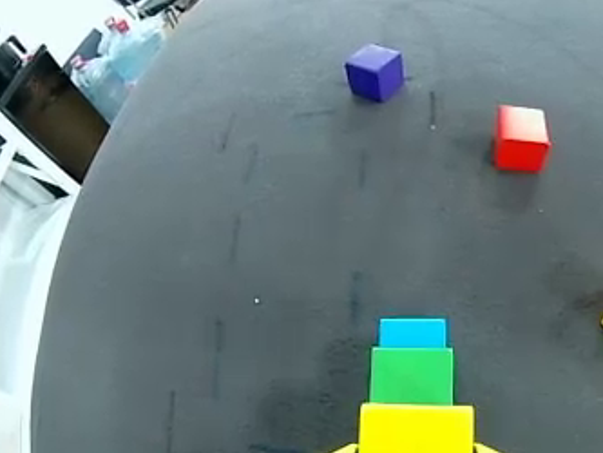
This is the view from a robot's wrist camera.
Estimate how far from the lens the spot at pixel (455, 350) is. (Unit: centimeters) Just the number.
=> 17.7
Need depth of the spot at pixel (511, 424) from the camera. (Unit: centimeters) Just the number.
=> 14.8
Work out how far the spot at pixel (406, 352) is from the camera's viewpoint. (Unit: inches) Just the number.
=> 5.1
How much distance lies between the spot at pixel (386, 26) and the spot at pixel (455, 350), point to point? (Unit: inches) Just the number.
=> 12.2
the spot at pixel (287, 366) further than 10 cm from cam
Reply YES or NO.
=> YES.
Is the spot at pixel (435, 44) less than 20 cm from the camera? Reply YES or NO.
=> NO.
